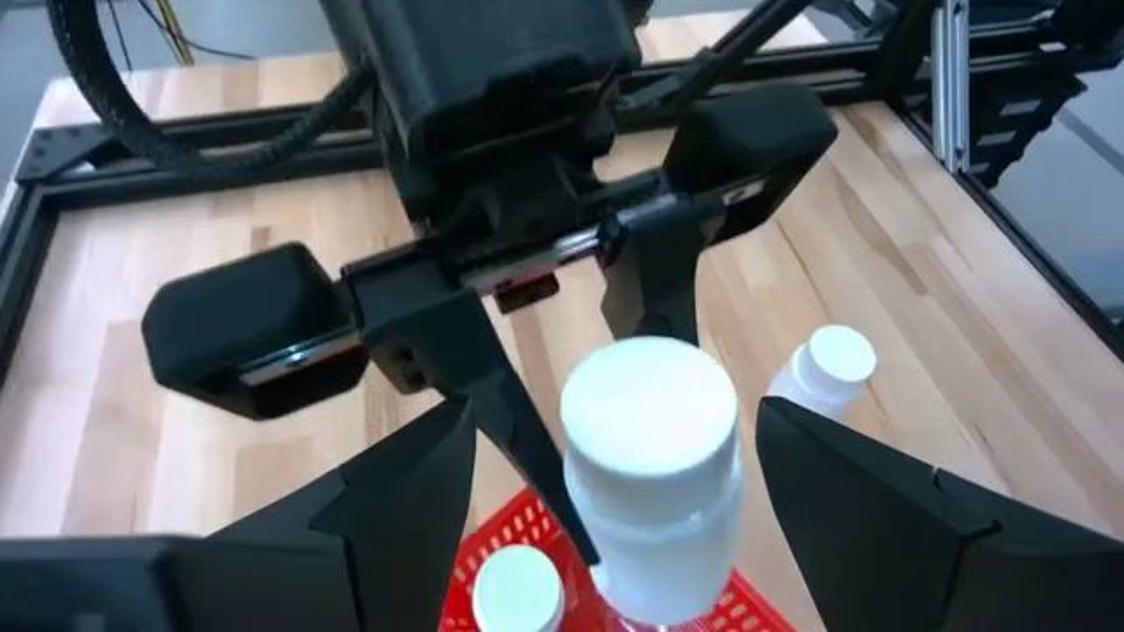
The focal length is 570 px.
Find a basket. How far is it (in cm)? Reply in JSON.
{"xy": [520, 525], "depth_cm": 26.5}
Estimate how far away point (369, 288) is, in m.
0.139
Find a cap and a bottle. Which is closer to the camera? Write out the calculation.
Cap: pixel (517, 587), depth ≈ 23.1 cm
Bottle: pixel (650, 397), depth ≈ 11.4 cm
Compare the depths: 11.4 < 23.1
Answer: bottle
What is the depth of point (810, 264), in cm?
43.1
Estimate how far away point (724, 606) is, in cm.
25.3
